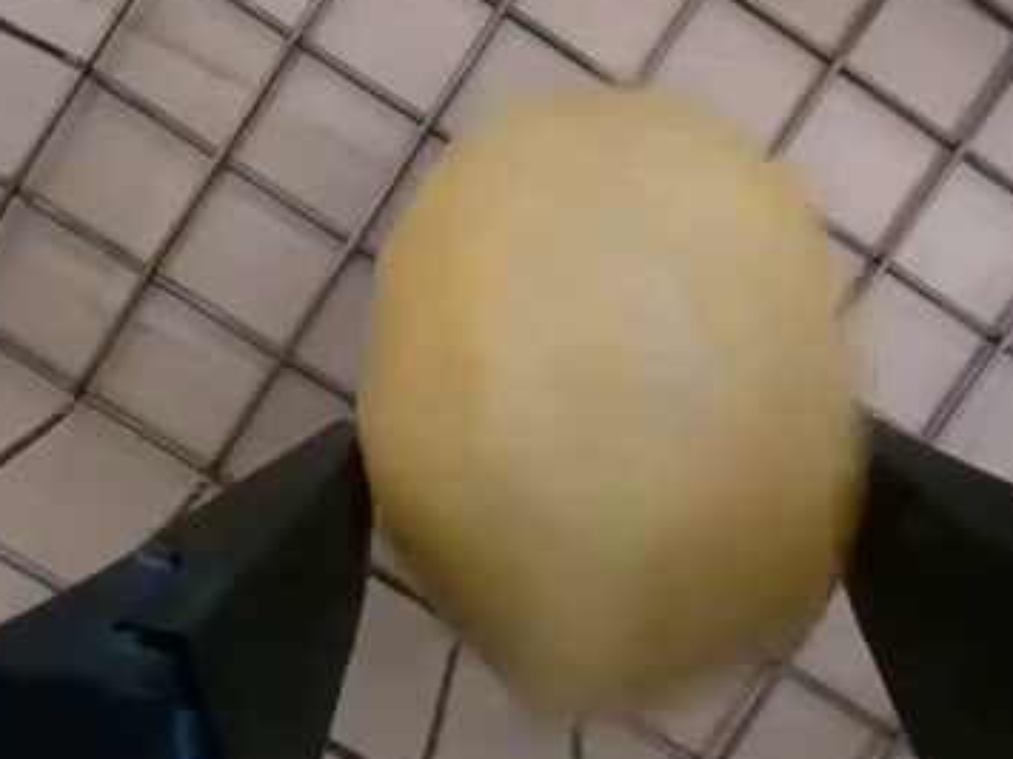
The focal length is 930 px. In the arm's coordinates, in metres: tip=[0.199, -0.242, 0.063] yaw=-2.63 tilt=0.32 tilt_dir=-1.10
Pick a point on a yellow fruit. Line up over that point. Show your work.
Yellow fruit: at (606, 383)
Going straight down, the gripper lands at: (595, 465)
Error right in the image: about -0.001 m
Error up in the image: about 0.012 m
Image right, in the arm's axes = (cos(yaw), sin(yaw)) = (cos(-2.63), sin(-2.63)) = (-0.872, -0.490)
Image up, in the arm's axes = (-sin(yaw), cos(yaw)) = (0.490, -0.872)
Move = error right * image right + error up * image up = -0.001 * (-0.872, -0.490) + 0.012 * (0.490, -0.872) = (0.007, -0.010) m
Target = tip + move = (0.199, -0.242) + (0.007, -0.010) = (0.206, -0.252) m
Length of the move = sqrt(0.007^2 + (-0.010)^2) = 0.012 m
Lined up already (within 0.02 m)? 0.012 < 0.02, so yes
